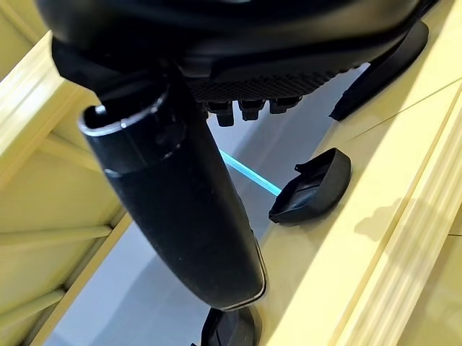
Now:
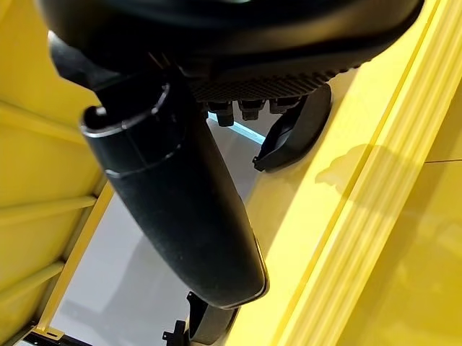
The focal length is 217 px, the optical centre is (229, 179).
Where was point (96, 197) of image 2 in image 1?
[111, 227]
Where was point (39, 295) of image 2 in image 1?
[31, 324]
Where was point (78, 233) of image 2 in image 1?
[84, 263]
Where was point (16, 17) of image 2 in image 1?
hidden
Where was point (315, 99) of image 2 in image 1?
[336, 168]
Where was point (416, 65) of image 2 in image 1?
[436, 160]
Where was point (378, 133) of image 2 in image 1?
[402, 215]
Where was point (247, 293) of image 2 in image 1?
on the gripper
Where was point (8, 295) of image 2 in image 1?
[6, 320]
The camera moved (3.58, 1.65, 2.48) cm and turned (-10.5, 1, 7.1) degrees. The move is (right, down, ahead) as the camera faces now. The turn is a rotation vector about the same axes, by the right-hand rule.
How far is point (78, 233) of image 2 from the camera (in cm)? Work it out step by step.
In image 1: (84, 263)
Lens distortion: small
Corrected for the turn = (84, 263) rotated by (10.5, -1, -7.1) degrees = (96, 237)
Disparity in x = 96 − 78 = 18 px
Pixels from centre = 96 − 229 = -133 px
Depth = (focal length × move right − pixels from centre × move ahead) / disparity = (217 × 3.58 − (-133) × 2.48) / 18 = (776.86 − (-329.84)) / 18 = 1106.7 / 18 = 61.5 cm
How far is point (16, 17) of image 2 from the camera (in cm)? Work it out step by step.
In image 1: hidden, so can't triangulate
Depth ≈ 23.3 cm
